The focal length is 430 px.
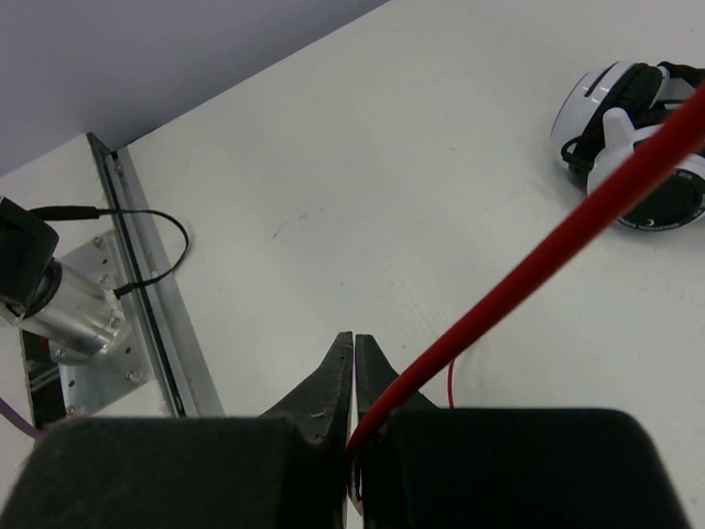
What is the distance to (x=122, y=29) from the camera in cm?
51.7

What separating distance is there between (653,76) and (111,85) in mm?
603

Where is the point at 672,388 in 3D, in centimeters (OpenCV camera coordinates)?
(23.1, 8.8, 31.4)

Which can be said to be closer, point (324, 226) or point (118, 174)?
point (324, 226)

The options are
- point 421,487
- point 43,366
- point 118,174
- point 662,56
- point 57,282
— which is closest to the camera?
point 421,487

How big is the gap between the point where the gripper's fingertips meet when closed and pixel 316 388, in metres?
0.057

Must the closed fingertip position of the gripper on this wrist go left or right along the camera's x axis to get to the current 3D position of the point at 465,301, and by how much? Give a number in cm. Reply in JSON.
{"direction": "right", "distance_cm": 9.6}

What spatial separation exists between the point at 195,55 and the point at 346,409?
628mm

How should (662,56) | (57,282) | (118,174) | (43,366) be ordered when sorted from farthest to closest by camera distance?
(118,174) > (662,56) > (43,366) > (57,282)

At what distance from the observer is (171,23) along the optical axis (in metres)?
0.537

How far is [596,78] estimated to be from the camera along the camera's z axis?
0.350 metres

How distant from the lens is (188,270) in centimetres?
45.7

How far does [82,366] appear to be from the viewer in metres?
0.408

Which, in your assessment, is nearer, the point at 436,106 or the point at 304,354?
the point at 304,354

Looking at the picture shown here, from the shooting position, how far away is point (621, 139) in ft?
1.049

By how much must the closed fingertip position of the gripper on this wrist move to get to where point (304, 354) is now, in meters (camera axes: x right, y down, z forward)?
(-0.046, 0.054, 0.237)

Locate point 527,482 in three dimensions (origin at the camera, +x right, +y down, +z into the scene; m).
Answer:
(0.012, 0.015, 0.030)

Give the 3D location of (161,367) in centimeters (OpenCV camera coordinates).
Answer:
(-18.7, 9.5, 40.9)

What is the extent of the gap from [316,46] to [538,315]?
468mm

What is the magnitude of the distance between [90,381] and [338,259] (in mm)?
258

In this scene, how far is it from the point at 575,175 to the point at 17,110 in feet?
2.139

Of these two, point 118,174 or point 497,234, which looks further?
point 118,174

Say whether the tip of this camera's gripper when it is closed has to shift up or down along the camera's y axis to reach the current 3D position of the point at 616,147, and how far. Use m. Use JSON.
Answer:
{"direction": "up", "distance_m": 0.115}

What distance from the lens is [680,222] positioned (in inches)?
13.13

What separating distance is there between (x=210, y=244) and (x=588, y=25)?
506mm

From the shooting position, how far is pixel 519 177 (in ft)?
1.398

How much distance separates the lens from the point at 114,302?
1.390 feet
